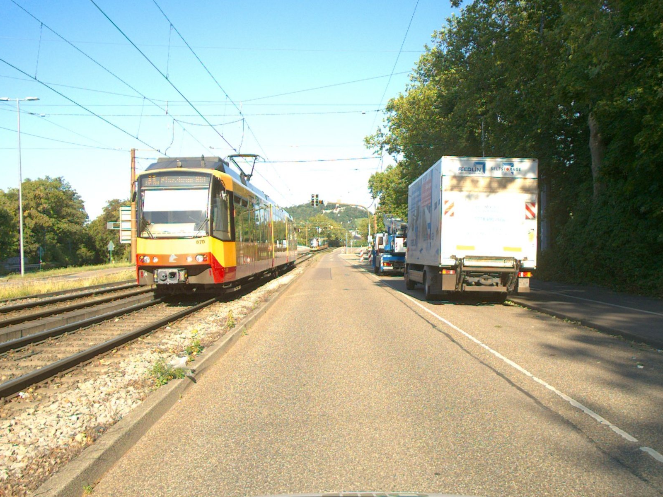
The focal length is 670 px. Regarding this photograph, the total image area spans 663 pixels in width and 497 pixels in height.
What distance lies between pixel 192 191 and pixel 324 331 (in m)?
6.77

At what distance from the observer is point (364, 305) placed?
57.3 feet

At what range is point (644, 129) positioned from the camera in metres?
19.9

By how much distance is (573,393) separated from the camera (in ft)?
23.3

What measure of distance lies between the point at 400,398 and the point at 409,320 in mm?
7511

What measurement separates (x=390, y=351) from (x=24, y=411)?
5304mm

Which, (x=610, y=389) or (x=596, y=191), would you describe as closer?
(x=610, y=389)

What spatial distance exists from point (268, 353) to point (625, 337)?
21.5ft

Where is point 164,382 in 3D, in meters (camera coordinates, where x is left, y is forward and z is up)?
(1.71, 6.87, -1.31)

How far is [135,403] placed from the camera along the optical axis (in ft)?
20.1

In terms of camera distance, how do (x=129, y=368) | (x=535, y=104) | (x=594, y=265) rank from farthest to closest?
1. (x=535, y=104)
2. (x=594, y=265)
3. (x=129, y=368)

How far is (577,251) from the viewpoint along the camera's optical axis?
2437 cm

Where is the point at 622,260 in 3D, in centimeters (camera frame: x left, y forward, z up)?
(-890, 2036, -35)

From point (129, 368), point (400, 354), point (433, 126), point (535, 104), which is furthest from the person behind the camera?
point (433, 126)

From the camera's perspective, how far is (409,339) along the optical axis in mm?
11148

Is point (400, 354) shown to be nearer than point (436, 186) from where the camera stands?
Yes

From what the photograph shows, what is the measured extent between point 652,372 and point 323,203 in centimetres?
5611

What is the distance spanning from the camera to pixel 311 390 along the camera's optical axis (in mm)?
7095

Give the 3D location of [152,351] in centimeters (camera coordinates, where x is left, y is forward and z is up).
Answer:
(251, 940, -138)

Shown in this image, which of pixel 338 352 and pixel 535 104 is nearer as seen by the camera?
pixel 338 352

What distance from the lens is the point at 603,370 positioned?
8549mm

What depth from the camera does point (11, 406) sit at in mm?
6391

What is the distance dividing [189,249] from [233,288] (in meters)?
2.82
